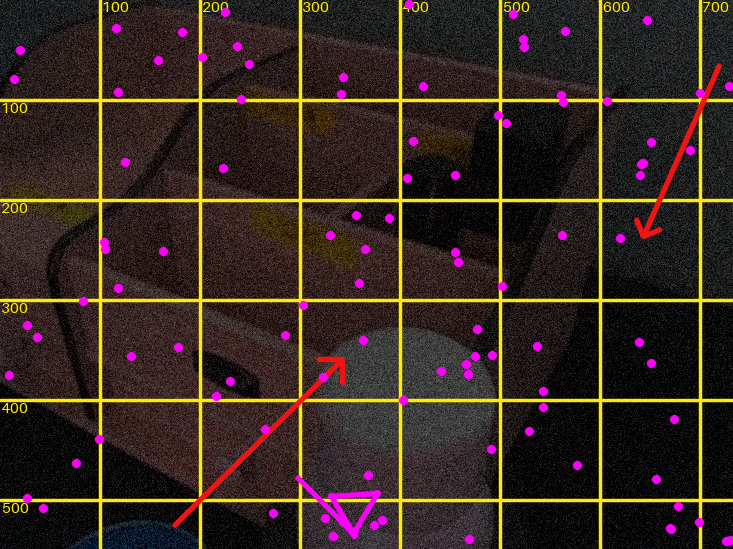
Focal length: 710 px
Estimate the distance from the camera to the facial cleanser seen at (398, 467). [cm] Its depth is about 11.6 centimetres.
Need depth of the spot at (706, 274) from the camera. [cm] It's about 42.6 centimetres away.
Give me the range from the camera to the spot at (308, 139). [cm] The spot at (308, 139) sits about 33.5 centimetres away.
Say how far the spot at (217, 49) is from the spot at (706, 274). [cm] They're about 31.6 centimetres apart.
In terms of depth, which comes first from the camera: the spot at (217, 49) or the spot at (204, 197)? Going with the spot at (204, 197).
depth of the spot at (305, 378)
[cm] It's roughly 23.1 centimetres from the lens.
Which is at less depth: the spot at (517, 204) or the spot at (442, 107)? The spot at (517, 204) is in front.
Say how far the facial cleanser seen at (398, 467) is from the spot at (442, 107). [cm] Roughly 26.1 centimetres.
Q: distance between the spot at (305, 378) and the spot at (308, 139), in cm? About 14.3 centimetres.
